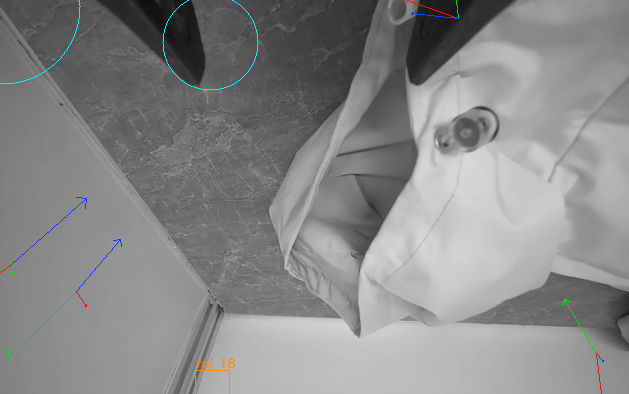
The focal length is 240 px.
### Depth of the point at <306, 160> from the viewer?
Roughly 174 mm

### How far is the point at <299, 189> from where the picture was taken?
Roughly 175 mm

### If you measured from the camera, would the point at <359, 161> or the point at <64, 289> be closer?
The point at <359, 161>

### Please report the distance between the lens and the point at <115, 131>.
Roughly 206 mm

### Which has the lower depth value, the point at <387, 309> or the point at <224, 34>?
The point at <224, 34>

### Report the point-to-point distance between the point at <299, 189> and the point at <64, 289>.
Roughly 249 mm

